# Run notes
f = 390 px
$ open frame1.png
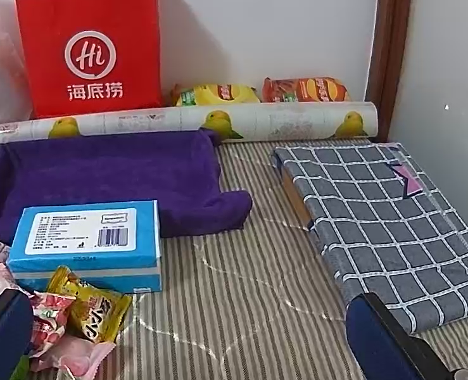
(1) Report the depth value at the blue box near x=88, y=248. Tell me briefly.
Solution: Looks like 14.0 inches.
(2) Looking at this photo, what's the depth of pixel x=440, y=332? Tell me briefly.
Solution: Looks like 14.2 inches.
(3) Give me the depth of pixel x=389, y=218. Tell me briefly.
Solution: Approximately 18.9 inches.
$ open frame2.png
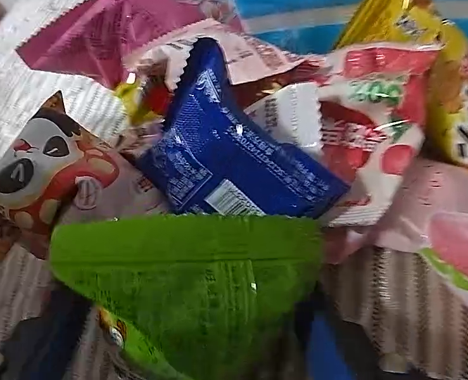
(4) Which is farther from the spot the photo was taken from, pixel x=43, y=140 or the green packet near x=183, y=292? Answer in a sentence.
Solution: I'd go with pixel x=43, y=140.
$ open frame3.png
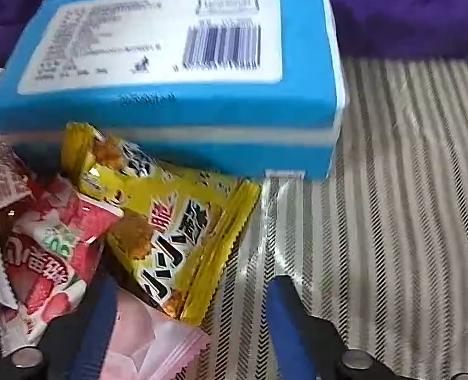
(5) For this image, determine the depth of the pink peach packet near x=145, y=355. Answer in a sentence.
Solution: The camera is 5.0 inches from the pink peach packet near x=145, y=355.
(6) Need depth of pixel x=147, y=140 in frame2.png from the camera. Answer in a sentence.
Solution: I'd estimate 5.7 inches.
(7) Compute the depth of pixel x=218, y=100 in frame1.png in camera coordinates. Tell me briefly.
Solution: 27.2 inches from the camera.
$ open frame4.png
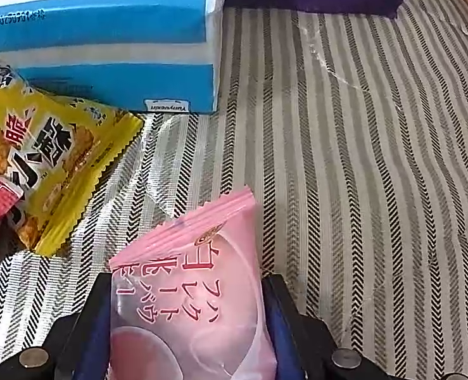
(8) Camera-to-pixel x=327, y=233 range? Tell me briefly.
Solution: Estimated at 5.4 inches.
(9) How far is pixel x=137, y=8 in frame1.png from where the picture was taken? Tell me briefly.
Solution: Close to 21.2 inches.
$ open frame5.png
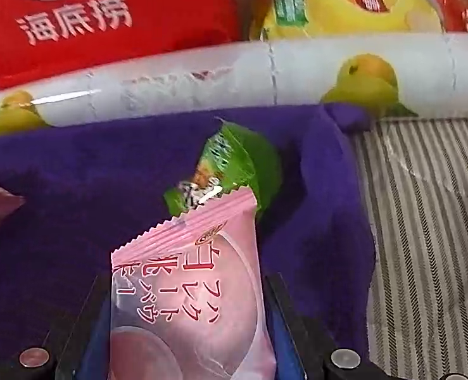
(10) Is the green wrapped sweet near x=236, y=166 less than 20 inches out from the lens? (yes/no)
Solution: yes
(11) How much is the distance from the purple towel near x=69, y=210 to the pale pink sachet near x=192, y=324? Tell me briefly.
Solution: Just about 7.5 inches.
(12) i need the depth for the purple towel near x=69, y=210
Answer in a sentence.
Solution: I'd say 10.2 inches.
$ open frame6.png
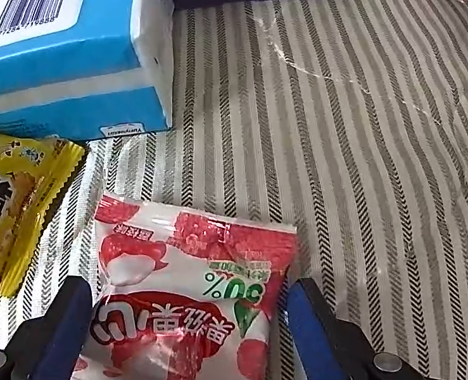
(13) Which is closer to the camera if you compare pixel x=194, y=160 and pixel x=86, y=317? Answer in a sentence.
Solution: Pretty sure it's pixel x=86, y=317.
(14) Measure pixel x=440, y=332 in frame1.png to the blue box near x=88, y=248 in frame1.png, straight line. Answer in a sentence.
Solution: It's about 14.9 inches.
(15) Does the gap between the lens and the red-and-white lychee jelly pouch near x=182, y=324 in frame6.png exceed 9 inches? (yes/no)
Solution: no
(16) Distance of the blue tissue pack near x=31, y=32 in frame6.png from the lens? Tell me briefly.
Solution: 4.6 inches or so.
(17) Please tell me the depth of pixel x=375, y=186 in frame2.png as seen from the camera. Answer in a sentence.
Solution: I'd estimate 4.2 inches.
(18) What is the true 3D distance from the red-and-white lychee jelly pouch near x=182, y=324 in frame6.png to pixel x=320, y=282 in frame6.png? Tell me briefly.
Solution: Around 2.0 inches, point to point.
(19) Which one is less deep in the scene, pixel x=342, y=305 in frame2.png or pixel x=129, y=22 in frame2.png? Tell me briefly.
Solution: Pixel x=342, y=305 in frame2.png.
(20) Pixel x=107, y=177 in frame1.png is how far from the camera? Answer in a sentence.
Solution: I'd say 21.7 inches.
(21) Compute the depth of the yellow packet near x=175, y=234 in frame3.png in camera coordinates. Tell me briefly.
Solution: 5.6 inches or so.
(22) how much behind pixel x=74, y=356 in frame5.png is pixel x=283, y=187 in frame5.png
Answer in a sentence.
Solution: It's 6.3 inches deeper.
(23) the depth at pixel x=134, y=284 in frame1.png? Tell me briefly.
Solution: About 14.9 inches from the camera.
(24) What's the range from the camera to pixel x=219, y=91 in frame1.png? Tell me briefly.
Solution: Somewhere near 27.8 inches.
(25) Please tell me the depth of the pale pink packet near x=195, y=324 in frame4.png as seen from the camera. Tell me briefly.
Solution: 3.8 inches or so.
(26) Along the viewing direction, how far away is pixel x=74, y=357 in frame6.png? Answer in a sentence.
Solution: It's roughly 3.5 inches from the lens.
